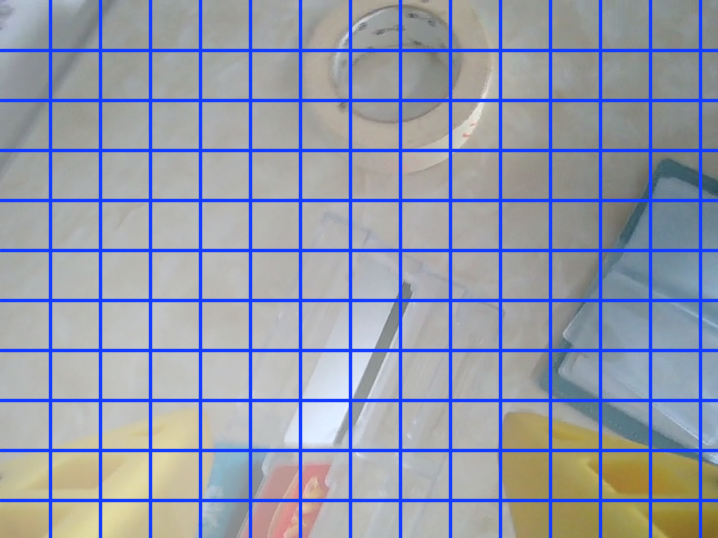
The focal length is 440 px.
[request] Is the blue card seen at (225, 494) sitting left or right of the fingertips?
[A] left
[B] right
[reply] A
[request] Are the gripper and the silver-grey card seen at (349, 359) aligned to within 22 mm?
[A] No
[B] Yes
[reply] A
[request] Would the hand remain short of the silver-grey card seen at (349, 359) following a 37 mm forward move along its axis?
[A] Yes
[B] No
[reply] A
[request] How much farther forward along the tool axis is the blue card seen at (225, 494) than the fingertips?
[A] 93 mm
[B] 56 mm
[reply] B
